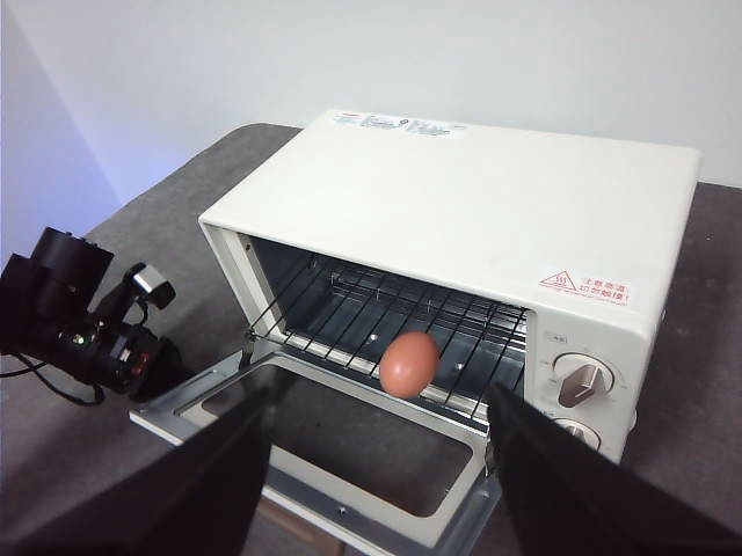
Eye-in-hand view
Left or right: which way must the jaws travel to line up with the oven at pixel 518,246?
right
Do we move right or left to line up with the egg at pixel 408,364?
right
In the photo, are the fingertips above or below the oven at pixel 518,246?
below
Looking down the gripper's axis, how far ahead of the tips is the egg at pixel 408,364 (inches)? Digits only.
11
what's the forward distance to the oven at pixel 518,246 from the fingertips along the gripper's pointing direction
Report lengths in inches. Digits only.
9
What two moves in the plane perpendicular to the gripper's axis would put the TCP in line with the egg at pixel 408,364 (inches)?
right by 1 and down by 6
